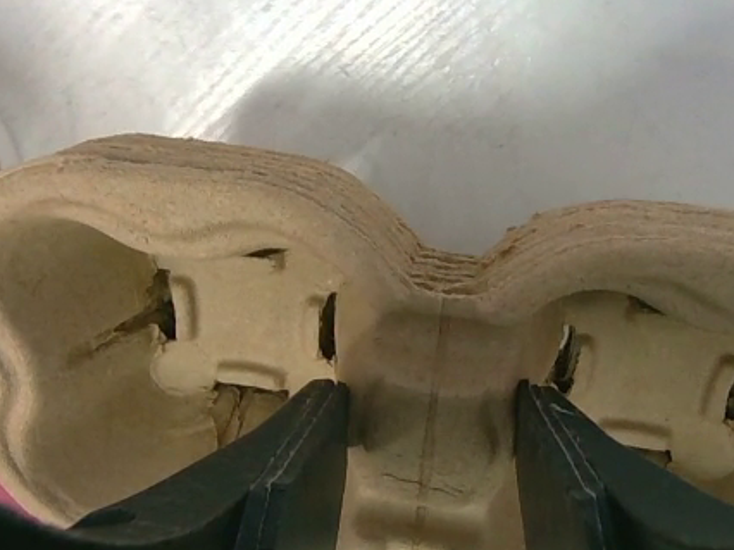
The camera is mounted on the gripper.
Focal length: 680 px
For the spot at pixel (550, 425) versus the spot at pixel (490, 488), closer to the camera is the spot at pixel (550, 425).
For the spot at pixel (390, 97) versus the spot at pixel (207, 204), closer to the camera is the spot at pixel (207, 204).
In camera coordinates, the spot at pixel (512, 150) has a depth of 209 mm.
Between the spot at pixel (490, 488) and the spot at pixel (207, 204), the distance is 85 mm.
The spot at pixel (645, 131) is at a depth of 198 mm.
